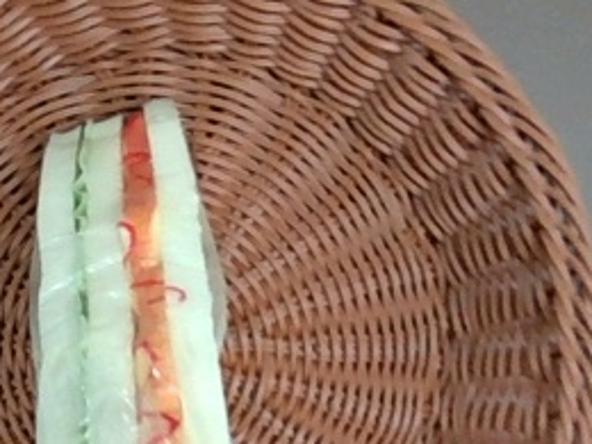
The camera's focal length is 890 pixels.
viewer distance to the spot at x=392, y=247 (centimeters) = 33
the sandwich at pixel x=135, y=331 distance to camera (centimeters) = 23
the spot at x=108, y=224 z-depth (centimeters) = 26
deeper of the spot at x=112, y=331 and the spot at x=456, y=103 = spot at x=456, y=103
the spot at x=513, y=301 depth (centimeters) = 31
